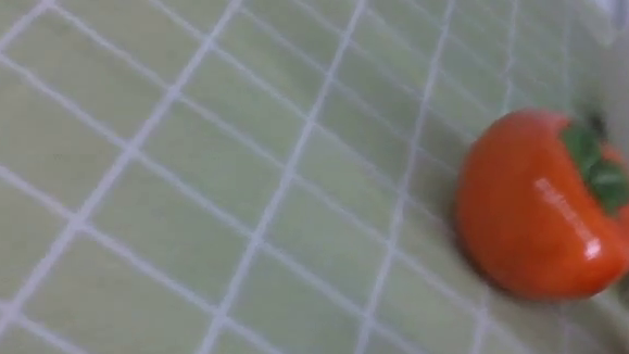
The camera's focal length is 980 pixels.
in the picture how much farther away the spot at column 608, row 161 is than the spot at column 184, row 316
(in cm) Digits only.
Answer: 12.1
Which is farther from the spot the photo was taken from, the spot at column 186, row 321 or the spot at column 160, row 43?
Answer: spot at column 160, row 43
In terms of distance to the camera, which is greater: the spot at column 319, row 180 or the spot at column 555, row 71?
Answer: spot at column 555, row 71
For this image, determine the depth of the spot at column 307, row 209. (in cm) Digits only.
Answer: 34.1
